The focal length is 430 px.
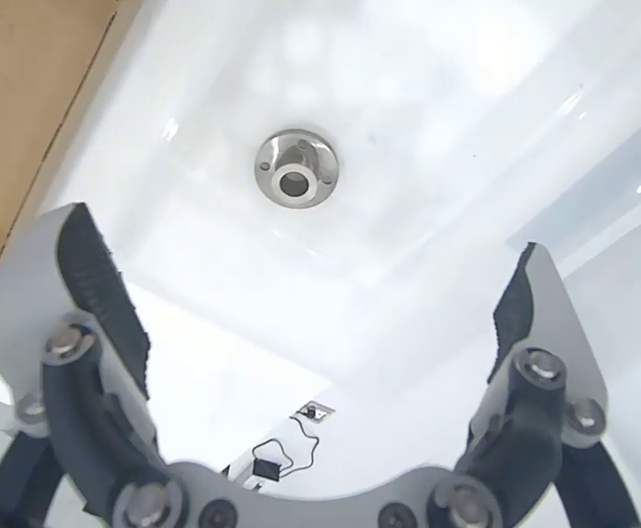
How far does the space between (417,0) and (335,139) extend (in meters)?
0.092

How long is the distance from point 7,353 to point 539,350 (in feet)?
0.338

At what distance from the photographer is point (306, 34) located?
23.0 centimetres

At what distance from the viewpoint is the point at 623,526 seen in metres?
0.072

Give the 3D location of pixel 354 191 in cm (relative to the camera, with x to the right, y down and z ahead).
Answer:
(2.4, -5.1, 29.3)

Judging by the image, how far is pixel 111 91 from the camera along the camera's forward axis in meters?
0.251

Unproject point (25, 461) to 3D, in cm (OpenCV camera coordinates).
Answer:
(-5.4, 3.6, 7.6)

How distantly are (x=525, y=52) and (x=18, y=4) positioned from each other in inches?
11.56

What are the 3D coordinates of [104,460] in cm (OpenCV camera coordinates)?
(-3.3, 3.1, 6.6)

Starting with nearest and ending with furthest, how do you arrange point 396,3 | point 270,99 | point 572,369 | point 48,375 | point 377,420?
point 48,375
point 572,369
point 396,3
point 270,99
point 377,420

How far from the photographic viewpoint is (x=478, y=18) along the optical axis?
22.2 centimetres

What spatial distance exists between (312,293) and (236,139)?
14.4 cm

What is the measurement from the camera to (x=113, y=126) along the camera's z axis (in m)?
0.267

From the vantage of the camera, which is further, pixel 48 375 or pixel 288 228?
pixel 288 228

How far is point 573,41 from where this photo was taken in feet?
0.747

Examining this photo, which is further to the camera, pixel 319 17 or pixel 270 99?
pixel 270 99

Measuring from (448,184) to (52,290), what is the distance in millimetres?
260

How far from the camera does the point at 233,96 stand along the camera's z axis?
0.831ft

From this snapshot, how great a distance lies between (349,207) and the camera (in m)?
0.301

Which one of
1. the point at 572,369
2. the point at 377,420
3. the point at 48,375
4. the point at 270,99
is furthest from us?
the point at 377,420

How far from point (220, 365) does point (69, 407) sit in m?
0.367

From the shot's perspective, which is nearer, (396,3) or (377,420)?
(396,3)

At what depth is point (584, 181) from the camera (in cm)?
28.2
